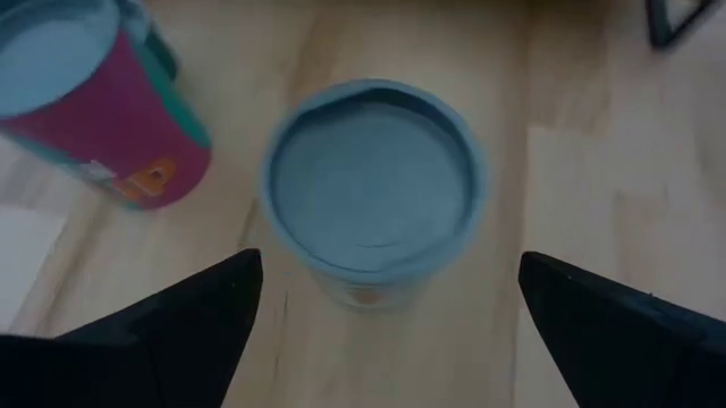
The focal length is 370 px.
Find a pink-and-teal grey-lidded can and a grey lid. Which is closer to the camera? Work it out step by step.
Pink-and-teal grey-lidded can: at (94, 111), depth ≈ 12.7 cm
Grey lid: at (374, 194), depth ≈ 10.7 cm
Comparison: 10.7 < 12.7
Closer to the camera: grey lid
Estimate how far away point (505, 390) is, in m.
0.159
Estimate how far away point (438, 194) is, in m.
0.105
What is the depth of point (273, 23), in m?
0.235
